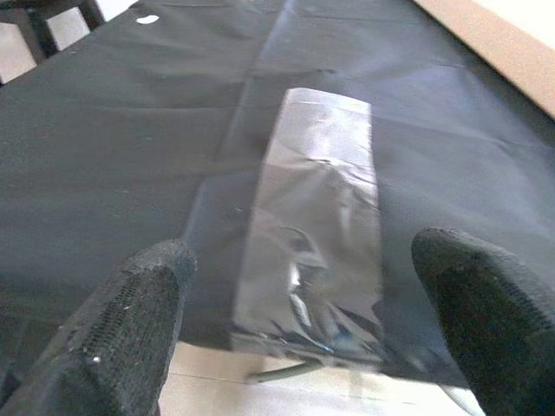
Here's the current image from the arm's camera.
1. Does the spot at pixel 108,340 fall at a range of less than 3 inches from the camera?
Yes.
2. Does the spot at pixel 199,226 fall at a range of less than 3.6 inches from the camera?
No.
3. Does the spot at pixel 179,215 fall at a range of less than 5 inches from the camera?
No.
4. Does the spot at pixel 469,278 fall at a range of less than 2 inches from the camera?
No.
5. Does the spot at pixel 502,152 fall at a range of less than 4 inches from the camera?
No.
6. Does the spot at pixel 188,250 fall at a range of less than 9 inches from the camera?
Yes.
